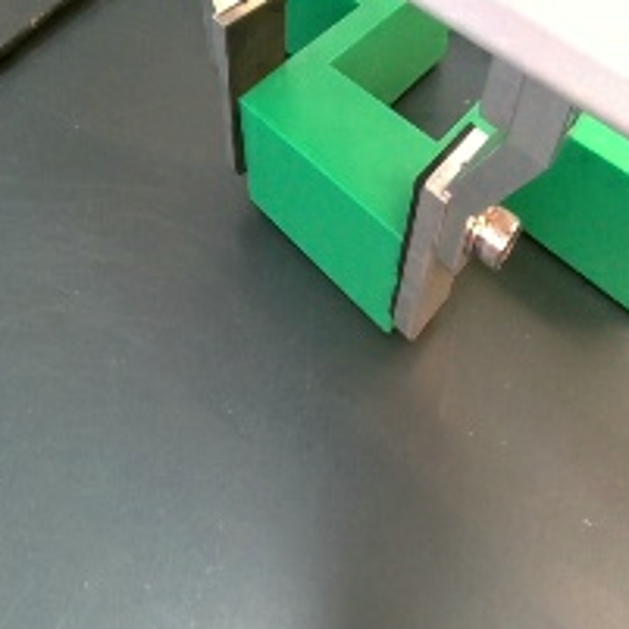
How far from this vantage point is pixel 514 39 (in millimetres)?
69

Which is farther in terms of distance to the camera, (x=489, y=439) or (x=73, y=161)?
(x=73, y=161)

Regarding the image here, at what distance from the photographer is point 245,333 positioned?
0.146 m

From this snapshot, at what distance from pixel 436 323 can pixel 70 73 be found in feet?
0.577

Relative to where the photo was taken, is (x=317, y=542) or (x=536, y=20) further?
(x=317, y=542)

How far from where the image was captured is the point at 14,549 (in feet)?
0.384

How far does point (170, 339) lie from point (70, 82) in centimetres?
11.9

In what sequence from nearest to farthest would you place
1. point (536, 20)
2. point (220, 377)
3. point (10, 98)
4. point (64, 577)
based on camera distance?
point (536, 20) → point (64, 577) → point (220, 377) → point (10, 98)

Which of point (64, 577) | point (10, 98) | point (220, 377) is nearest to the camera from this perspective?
point (64, 577)

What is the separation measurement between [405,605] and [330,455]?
3.2cm

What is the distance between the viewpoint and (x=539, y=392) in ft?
0.446

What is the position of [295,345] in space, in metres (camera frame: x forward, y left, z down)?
(0.144, 0.006, 0.007)

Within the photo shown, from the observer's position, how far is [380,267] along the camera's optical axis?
138mm

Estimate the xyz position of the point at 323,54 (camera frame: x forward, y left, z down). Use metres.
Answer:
(0.165, -0.003, -0.066)

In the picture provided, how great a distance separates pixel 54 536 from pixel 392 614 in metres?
0.083

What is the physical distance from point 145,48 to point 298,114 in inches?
4.23

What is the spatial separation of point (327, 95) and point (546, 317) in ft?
0.275

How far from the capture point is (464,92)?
19.8 centimetres

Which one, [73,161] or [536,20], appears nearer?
[536,20]

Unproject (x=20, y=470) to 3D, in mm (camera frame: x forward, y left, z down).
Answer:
(126, 78, 31)

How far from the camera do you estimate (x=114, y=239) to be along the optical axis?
0.538 feet

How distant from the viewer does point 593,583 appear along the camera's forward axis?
0.372 ft

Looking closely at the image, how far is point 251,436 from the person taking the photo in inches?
5.14
